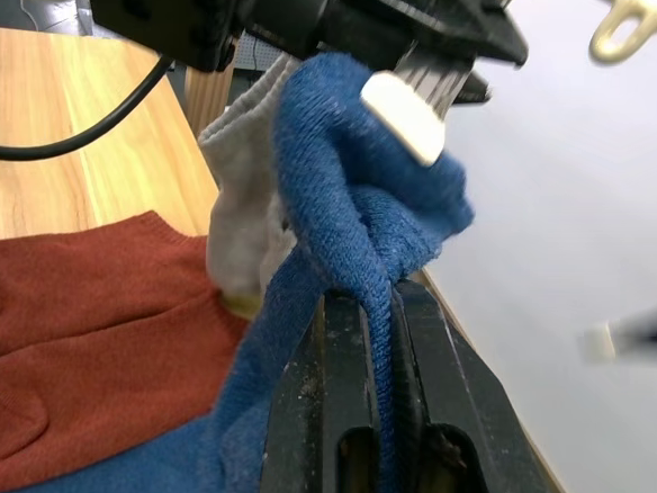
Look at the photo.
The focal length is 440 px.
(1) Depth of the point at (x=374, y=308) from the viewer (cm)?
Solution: 8.3 cm
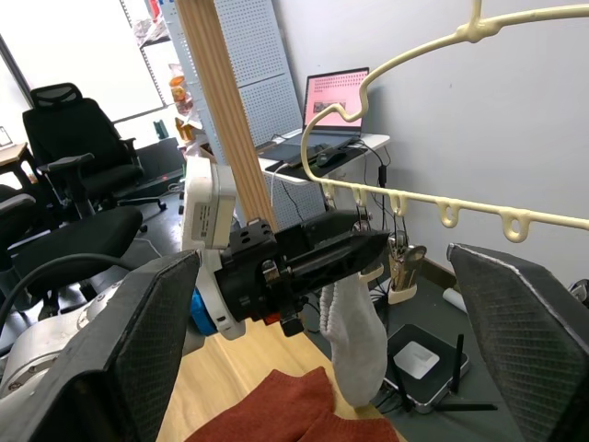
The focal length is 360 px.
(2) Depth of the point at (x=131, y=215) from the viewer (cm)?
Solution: 144.4 cm
